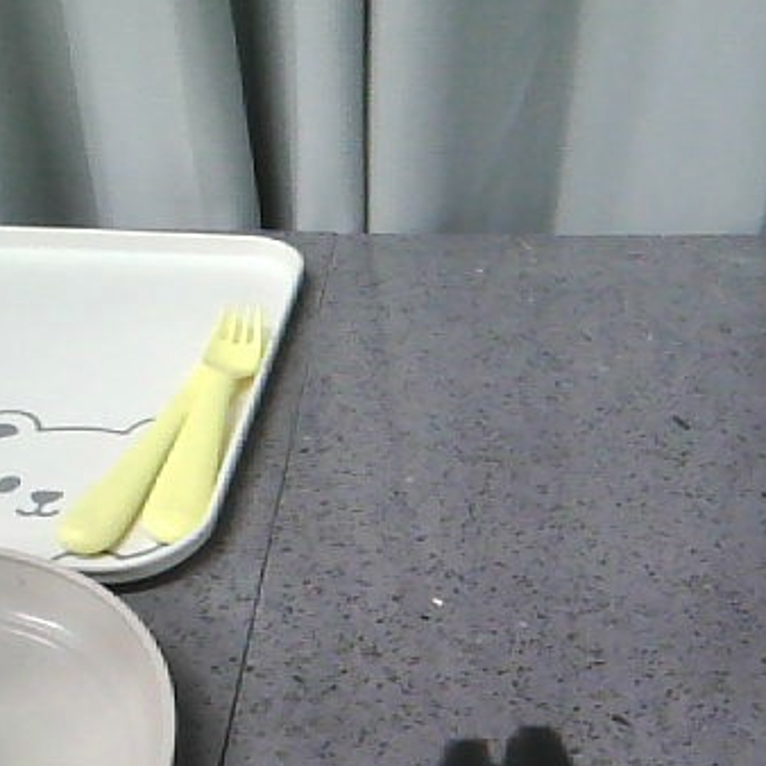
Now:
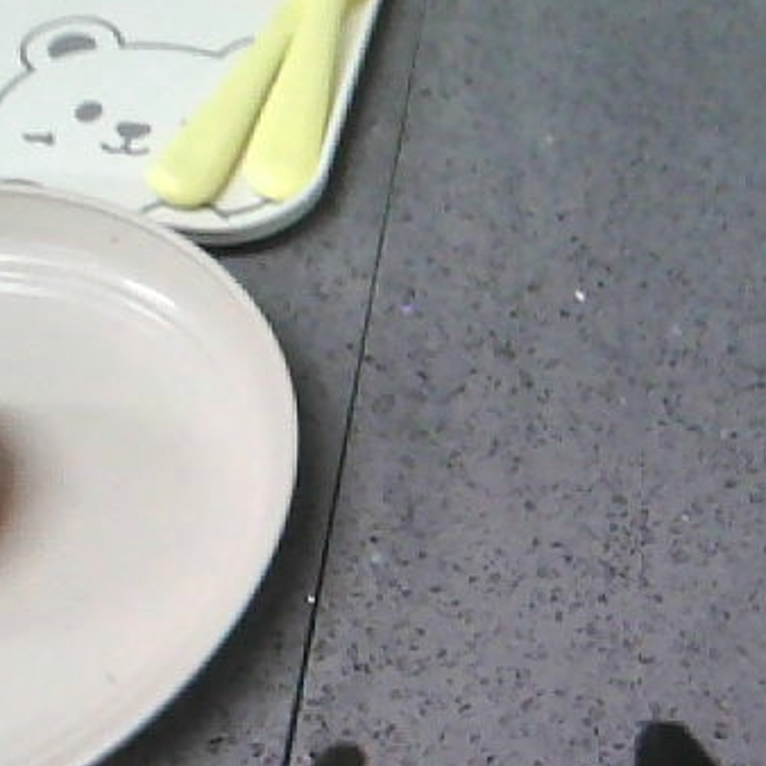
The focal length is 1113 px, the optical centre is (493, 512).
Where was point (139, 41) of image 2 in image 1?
[55, 426]
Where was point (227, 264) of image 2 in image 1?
[124, 597]
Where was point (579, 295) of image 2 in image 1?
[437, 601]
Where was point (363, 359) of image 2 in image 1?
[245, 669]
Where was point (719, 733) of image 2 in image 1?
out of view
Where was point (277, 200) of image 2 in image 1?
[170, 542]
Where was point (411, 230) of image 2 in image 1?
[290, 559]
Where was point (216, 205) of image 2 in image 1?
[116, 551]
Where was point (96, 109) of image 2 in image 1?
[14, 482]
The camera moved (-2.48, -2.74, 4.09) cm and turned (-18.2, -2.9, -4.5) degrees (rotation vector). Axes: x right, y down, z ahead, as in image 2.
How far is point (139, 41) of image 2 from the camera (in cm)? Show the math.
Same point in image 1: (55, 426)
Lens distortion: small
With the camera's turn undone = (55, 426) rotated by (18.2, 2.9, 4.5) degrees = (109, 18)
Parallax in x = 109 - 139 = -30 px
Pixels from centre = 109 - 493 = -384 px
Depth = (focal length · move right - pixels from centre · move ahead) / parallax = (1113 · (-2.48) - (-384) · 4.09) / (-30) = (-2760.24 - (-1570.56)) / (-30) = -1189.68 / (-30) = 39.7 cm
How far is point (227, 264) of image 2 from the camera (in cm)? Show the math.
Same point in image 1: (124, 597)
Lens distortion: small
With the camera's turn undone = (124, 597) rotated by (18.2, 2.9, 4.5) degrees = (184, 212)
Parallax in y = 212 - 264 = -52 px
Pixels from centre = 212 - 512 = -300 px
Depth = (focal length · move down - pixels from centre · move ahead) / parallax = (1113 · (-2.74) - (-300) · 4.09) / (-52) = (-3049.62 - (-1227)) / (-52) = -1822.62 / (-52) = 35.1 cm
